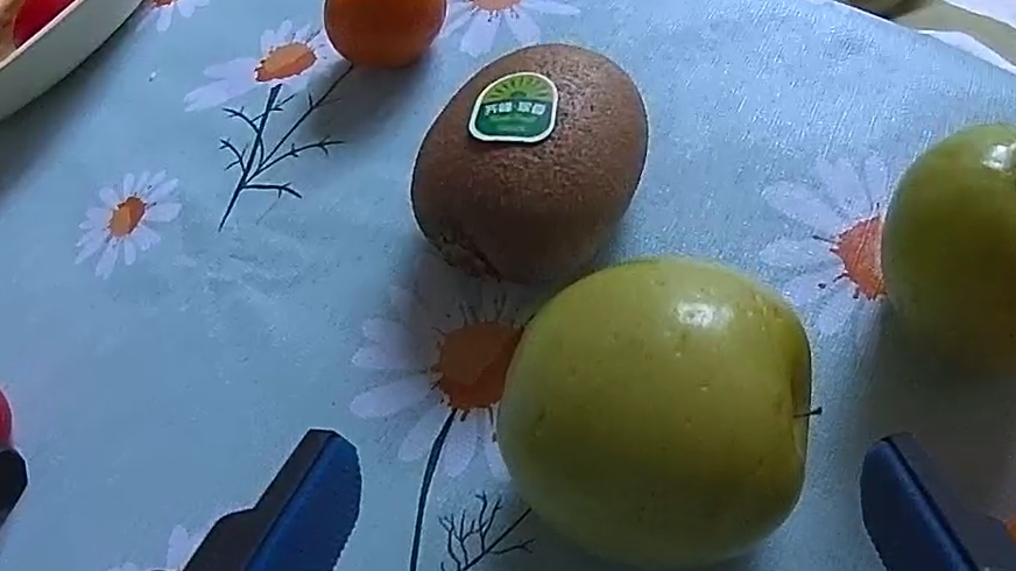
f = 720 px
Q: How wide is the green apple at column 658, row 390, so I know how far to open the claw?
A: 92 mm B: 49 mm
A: B: 49 mm
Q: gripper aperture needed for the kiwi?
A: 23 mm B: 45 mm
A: B: 45 mm
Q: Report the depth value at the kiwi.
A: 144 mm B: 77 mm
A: A: 144 mm
